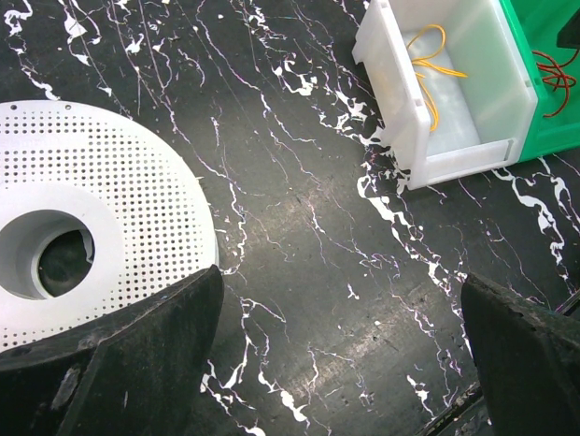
### Measuring the gap starting at the white perforated spool disc and ending at the gripper, which direction would the ruler point, from the camera's view, left or right?
Right.

### Would turning the camera right reduce the error in centring the white perforated spool disc?
No.

### Suppose the picture is shown in a mirror. Does the green bin @ (565, 131) then appear on the left?
Yes.

